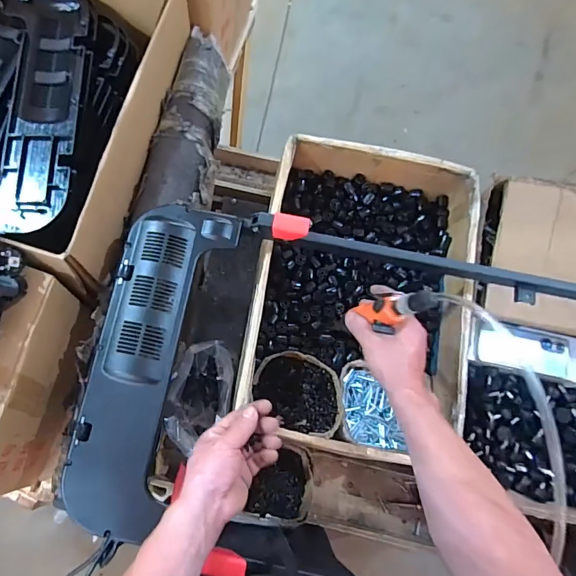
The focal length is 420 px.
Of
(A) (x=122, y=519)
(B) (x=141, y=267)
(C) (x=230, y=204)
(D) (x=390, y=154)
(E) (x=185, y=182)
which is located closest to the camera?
(A) (x=122, y=519)

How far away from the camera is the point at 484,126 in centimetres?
182.4

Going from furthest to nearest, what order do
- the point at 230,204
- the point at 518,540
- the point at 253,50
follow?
the point at 253,50 > the point at 230,204 > the point at 518,540

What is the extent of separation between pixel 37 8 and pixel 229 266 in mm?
578

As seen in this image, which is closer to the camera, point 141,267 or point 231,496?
point 231,496

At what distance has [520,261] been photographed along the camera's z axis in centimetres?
84.8

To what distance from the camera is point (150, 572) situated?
1.277ft

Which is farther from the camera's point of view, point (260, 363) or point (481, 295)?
point (481, 295)

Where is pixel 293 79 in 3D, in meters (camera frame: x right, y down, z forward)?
(-0.005, -0.873, 1.878)

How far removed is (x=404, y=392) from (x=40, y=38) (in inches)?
33.33

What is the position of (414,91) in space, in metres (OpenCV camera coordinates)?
(0.531, -0.868, 2.078)

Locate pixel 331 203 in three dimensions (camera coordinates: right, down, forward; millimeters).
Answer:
(72, -154, 829)

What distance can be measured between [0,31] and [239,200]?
547mm

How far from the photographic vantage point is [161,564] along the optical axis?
395 mm

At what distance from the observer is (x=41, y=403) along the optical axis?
1.987ft

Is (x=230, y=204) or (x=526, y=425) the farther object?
(x=230, y=204)

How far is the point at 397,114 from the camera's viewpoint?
1.981m

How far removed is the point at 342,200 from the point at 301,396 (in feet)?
1.247

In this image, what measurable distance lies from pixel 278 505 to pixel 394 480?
0.235 metres

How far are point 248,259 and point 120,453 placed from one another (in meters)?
0.483

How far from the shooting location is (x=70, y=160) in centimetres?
65.4

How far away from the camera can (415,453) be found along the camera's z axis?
0.525 m

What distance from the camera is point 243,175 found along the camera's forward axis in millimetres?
993
